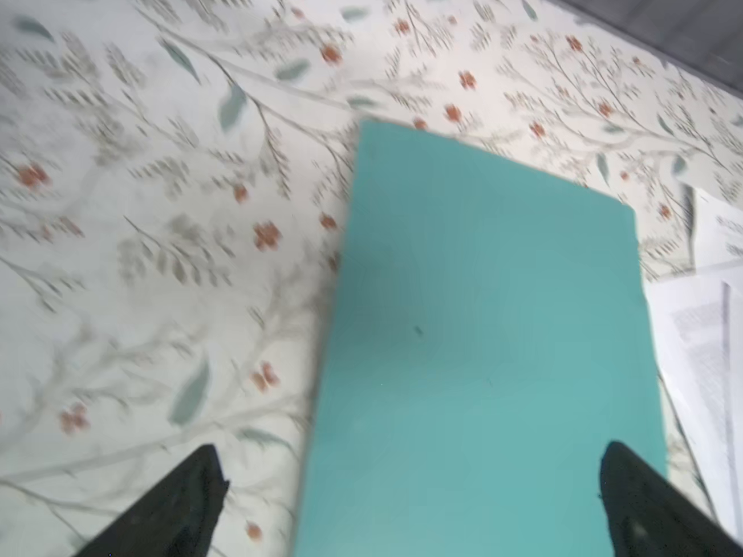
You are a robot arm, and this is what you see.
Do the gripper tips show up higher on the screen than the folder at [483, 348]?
no

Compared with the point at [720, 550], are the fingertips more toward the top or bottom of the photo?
top

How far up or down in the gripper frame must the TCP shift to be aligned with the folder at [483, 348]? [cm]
8 down

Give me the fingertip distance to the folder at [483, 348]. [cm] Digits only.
17

